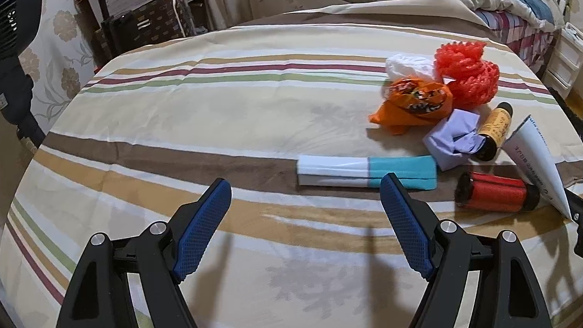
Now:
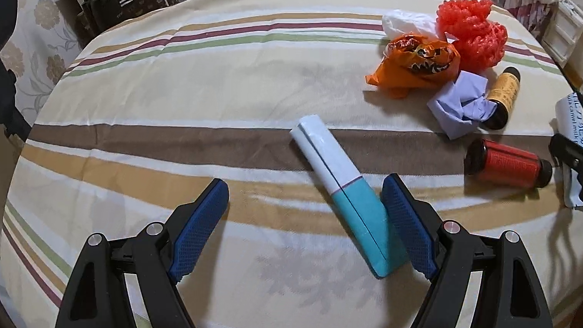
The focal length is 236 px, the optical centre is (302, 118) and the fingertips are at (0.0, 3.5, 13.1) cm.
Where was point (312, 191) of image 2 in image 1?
[318, 213]
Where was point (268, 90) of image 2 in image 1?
[282, 124]
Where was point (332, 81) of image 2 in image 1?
[340, 119]
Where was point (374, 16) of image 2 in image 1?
[379, 59]
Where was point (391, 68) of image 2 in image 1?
[391, 108]
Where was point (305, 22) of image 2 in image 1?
[317, 63]
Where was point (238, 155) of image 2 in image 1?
[254, 180]
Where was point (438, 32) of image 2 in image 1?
[435, 74]
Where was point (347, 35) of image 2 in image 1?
[354, 77]
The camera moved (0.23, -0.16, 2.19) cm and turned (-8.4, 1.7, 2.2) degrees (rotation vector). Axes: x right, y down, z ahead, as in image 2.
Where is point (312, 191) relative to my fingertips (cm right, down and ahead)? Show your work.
Match in image 1: (318, 213)
Lens distortion: too large to triangulate
Depth by eye: about 12.0 cm
Right of the camera = (x - centre x) * depth / focal length = (312 - 302) * 12.0 / 236 = 0.5 cm
Down from the camera = (y - centre y) * depth / focal length = (191 - 118) * 12.0 / 236 = 3.7 cm
From the fingertips = (right, down, depth) - fingertips = (0.5, 3.7, 12.0) - (0.0, 3.5, 13.1) = (0.5, 0.2, -1.1) cm
Between the fingers? yes
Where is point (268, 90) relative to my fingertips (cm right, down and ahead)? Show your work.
Match in image 1: (282, 124)
Lens distortion: small
With the camera's turn undone = (282, 124) rotated by (8.4, -1.7, -2.2) degrees = (274, 90)
Parallax in x = 274 - 268 = 6 px, too small to triangulate
Depth by eye: about 16.7 cm
Right of the camera = (x - centre x) * depth / focal length = (268 - 302) * 16.7 / 236 = -2.4 cm
Down from the camera = (y - centre y) * depth / focal length = (90 - 118) * 16.7 / 236 = -2.0 cm
From the fingertips = (right, down, depth) - fingertips = (-2.4, -2.0, 16.7) - (0.0, 3.5, 13.1) = (-2.4, -5.5, 3.6) cm
Between the fingers? no
